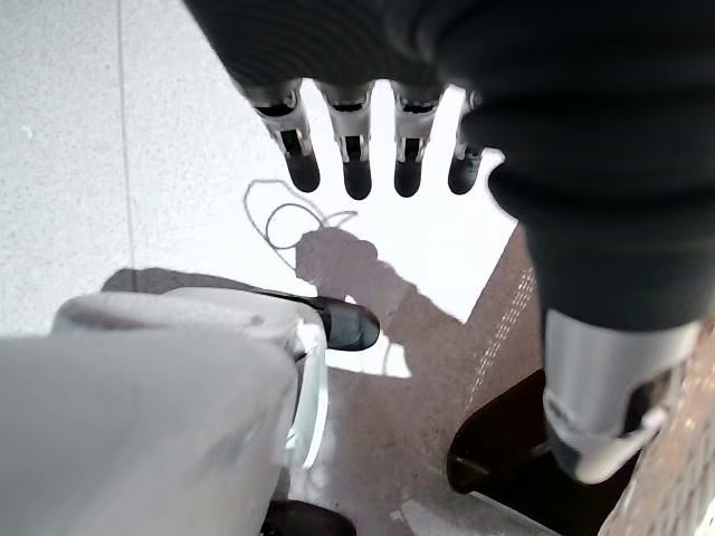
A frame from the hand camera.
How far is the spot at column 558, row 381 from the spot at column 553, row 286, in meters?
The distance from the spot at column 558, row 381 to the spot at column 553, row 286 is 0.028 m.
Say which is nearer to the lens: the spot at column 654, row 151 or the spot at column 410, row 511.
In the comparison between the spot at column 654, row 151 and the spot at column 410, row 511, the closer to the camera is the spot at column 654, row 151.
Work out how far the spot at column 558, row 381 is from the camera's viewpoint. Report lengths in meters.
From where the picture was taken, the spot at column 558, row 381 is about 0.084 m away.
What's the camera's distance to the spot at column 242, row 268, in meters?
Seen from the camera, the spot at column 242, row 268 lies at a depth of 0.498 m.
